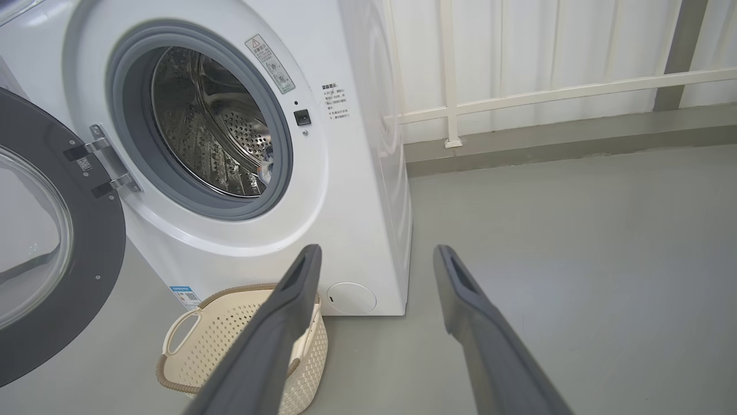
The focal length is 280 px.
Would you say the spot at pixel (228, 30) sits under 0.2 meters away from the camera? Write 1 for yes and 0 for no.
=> 0
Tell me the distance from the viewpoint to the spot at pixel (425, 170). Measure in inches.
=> 47.8 inches
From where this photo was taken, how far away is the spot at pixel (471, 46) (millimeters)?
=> 1013 millimeters
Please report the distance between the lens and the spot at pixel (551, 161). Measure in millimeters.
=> 1145 millimeters
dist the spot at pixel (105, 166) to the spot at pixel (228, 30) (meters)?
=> 0.348 meters
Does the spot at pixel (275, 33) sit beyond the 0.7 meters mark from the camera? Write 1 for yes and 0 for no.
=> 0
